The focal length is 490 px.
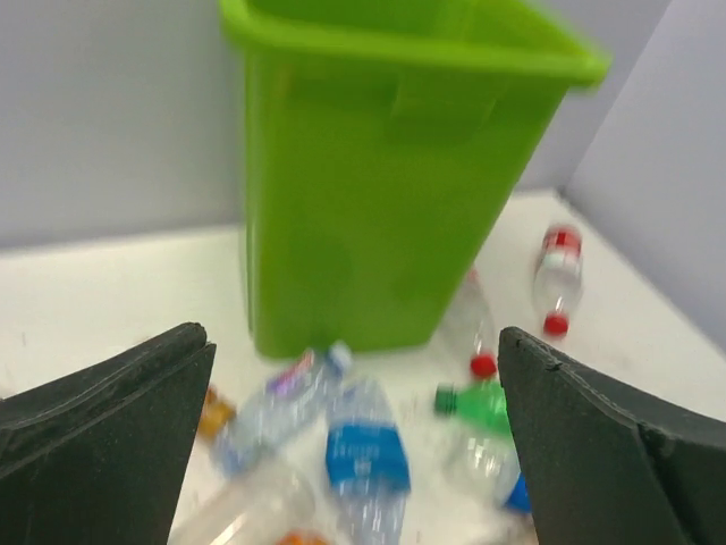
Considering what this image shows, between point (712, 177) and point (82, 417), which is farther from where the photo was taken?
point (712, 177)

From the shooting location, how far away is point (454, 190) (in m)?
0.431

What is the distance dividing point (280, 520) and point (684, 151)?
31.67 inches

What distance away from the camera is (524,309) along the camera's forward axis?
0.715 m

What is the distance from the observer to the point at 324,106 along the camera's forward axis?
33.9cm

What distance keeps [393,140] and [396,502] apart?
334 mm

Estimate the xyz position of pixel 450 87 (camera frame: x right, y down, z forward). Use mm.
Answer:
(60, -126, 336)

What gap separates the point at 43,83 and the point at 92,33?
0.074 m

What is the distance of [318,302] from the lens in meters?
0.505

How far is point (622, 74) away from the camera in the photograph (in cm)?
83.6

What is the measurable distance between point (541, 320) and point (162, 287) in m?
0.520

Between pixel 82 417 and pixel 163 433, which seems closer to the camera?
pixel 82 417

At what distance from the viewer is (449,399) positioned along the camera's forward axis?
21.62 inches

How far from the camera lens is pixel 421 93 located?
0.334 m

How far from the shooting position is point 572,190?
997mm

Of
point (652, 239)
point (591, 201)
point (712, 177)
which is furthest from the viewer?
point (591, 201)

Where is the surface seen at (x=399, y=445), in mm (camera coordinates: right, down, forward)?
(38, 178, 502)
